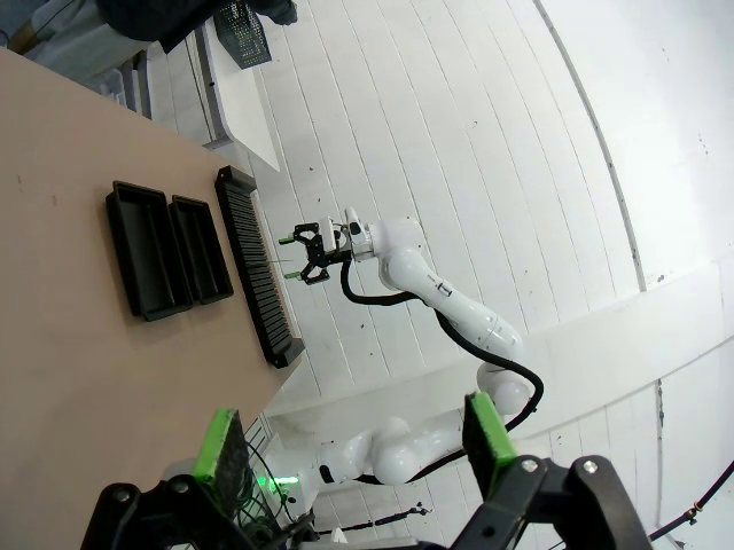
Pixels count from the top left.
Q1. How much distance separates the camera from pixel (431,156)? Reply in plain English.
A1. From where the picture was taken, pixel (431,156) is about 2.02 metres away.

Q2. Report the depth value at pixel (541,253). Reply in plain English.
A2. Pixel (541,253) has a depth from the camera of 2.01 metres.

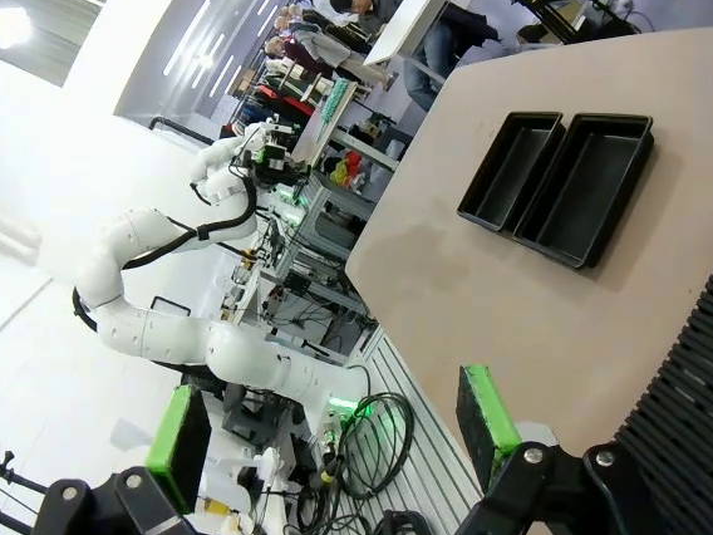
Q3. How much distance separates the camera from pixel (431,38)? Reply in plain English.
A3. From where the picture was taken, pixel (431,38) is about 2.66 metres away.

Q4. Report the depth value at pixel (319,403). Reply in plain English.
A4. Pixel (319,403) has a depth from the camera of 1.03 metres.

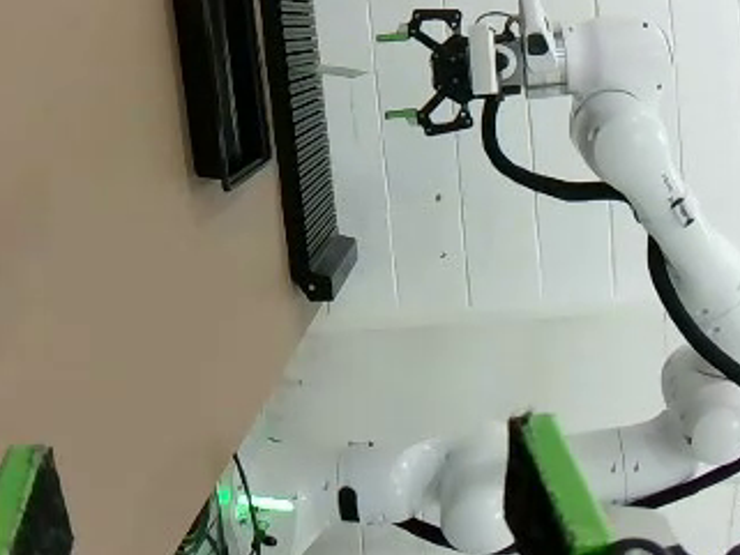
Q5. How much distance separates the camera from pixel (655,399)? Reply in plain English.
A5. From where the picture was taken, pixel (655,399) is about 2.11 metres away.

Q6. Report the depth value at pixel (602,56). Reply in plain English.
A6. Pixel (602,56) has a depth from the camera of 0.90 metres.

